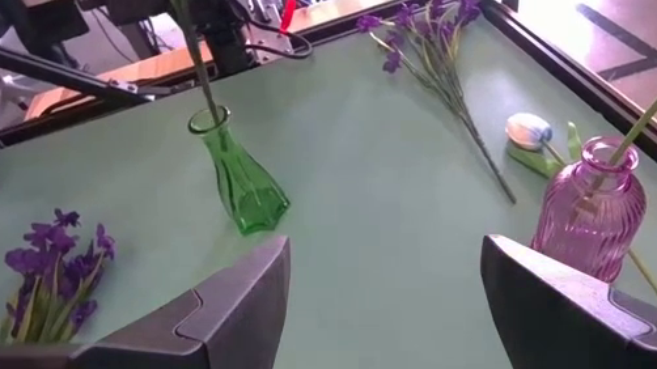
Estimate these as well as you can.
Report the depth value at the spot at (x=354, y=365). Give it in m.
0.324 metres
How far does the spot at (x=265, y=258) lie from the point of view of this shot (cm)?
9.0 centimetres
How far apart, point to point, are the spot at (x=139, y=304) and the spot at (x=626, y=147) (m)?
0.414 metres
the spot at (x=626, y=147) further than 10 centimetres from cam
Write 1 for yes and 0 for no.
1
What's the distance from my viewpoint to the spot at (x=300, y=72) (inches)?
23.7 inches
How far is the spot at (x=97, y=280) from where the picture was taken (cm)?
43.6 centimetres
